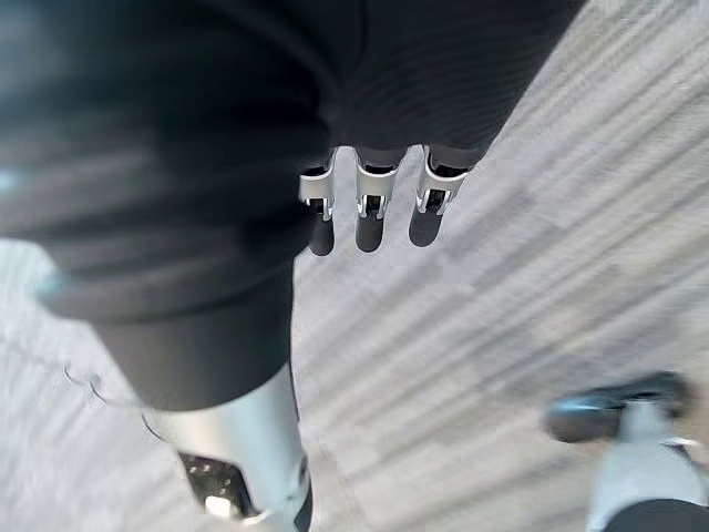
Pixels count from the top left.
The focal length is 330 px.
**Guess how far the spot at [576, 277] is from the lens. Round it.**
50 centimeters.

**I'd like the distance from the camera to the spot at [365, 452]. Round it.**
68 centimeters.

**At what distance from the camera does the spot at [329, 186] appear? Round it.**
14 centimeters.

**camera to the spot at [32, 391] longer than camera to the spot at [628, 111]?**
Yes.

**What distance is the spot at [505, 324] from the camera at? Round it.**
54 centimeters.

